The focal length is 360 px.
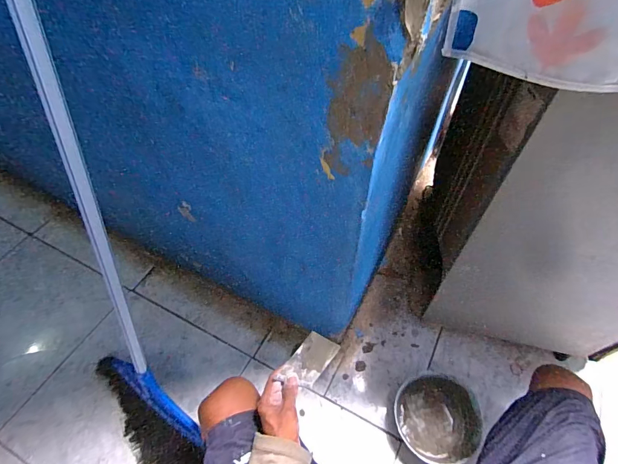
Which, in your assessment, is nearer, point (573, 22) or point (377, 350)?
point (573, 22)

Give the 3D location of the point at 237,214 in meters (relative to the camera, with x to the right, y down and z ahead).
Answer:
(-0.187, -0.044, 0.964)

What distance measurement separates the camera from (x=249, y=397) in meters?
0.604

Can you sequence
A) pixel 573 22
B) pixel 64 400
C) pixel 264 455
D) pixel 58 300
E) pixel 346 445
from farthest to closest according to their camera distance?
1. pixel 58 300
2. pixel 64 400
3. pixel 346 445
4. pixel 264 455
5. pixel 573 22

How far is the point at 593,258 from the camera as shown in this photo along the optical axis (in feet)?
2.249

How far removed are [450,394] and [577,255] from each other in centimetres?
42.2

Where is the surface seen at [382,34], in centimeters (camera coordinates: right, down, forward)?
(5.5, -14.6, 26.3)

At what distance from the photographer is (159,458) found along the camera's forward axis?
2.589 ft

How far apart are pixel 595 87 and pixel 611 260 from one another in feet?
1.677

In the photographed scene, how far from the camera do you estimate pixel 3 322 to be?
99.8 cm

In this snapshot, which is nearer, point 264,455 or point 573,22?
point 573,22

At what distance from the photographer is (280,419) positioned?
528 millimetres

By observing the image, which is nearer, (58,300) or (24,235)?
(58,300)

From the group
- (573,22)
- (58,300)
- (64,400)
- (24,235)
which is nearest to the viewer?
(573,22)

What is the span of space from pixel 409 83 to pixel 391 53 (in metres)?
0.594

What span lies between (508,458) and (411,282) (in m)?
0.499

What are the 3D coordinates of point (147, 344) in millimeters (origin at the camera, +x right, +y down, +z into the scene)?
(-404, 287, 933)

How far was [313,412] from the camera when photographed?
83.4 cm

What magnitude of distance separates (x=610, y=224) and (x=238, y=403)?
739mm

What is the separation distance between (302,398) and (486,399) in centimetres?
43.9

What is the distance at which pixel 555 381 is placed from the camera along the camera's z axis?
0.644 m

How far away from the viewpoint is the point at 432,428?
0.796 meters

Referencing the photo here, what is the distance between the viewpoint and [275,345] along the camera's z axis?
0.924m
